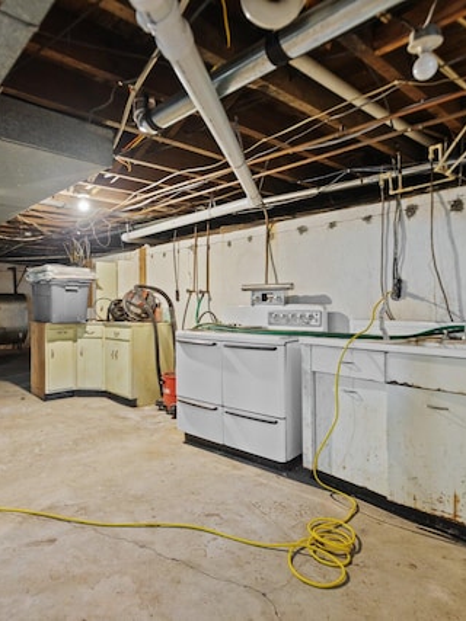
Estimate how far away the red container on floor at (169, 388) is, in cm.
392.4
